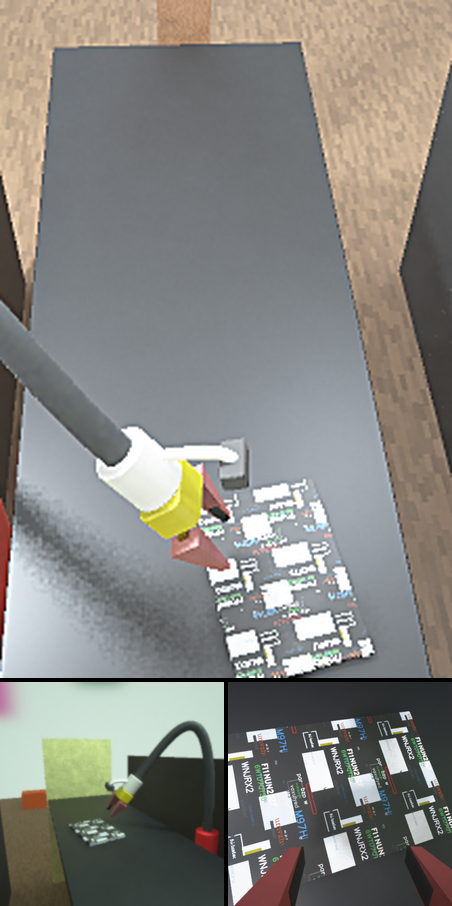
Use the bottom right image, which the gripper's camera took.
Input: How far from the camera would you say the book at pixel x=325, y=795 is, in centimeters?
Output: approx. 19 cm
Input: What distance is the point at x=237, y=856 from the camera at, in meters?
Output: approx. 0.17 m
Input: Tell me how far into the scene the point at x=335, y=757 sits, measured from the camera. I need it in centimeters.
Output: approx. 21 cm
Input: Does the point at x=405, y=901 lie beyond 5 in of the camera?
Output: yep
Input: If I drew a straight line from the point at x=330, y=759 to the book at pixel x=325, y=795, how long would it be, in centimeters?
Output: approx. 4 cm
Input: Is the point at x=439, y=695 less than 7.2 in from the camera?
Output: nope
